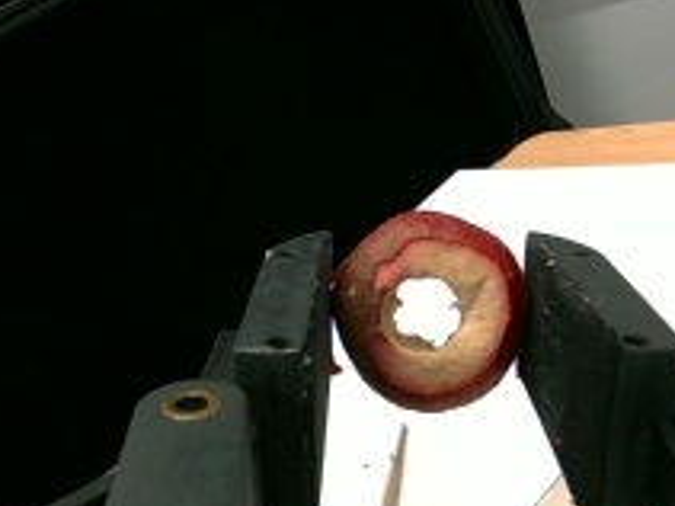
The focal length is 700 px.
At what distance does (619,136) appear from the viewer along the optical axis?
1.894ft

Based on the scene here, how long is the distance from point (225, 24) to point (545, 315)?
49.91 inches

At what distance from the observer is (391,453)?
14.47 inches

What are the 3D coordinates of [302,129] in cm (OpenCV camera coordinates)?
(-6.6, -24.0, 135.9)

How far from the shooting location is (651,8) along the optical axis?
4.915 feet

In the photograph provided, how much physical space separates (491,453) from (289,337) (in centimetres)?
28.0

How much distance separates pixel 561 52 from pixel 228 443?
182.7 centimetres

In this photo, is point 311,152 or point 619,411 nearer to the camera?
point 619,411

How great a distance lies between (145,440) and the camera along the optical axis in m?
0.07

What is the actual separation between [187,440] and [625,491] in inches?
1.87

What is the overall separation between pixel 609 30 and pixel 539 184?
1.25 meters

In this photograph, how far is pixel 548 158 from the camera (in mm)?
607

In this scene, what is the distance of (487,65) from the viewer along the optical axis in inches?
58.50

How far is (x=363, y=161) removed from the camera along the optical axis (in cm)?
143.0

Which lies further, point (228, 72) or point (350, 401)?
point (228, 72)

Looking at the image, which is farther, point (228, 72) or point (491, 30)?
point (491, 30)

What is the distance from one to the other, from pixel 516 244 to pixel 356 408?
16.2cm

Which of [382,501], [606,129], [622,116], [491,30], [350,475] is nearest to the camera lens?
[382,501]

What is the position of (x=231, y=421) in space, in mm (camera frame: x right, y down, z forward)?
(-10, 16, 68)

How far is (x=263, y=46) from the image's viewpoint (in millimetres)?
1304

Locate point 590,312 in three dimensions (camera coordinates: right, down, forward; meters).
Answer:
(0.029, 0.007, 0.078)

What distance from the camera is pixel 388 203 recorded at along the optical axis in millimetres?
1470

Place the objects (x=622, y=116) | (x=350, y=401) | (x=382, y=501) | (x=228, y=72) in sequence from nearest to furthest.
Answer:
1. (x=382, y=501)
2. (x=350, y=401)
3. (x=228, y=72)
4. (x=622, y=116)
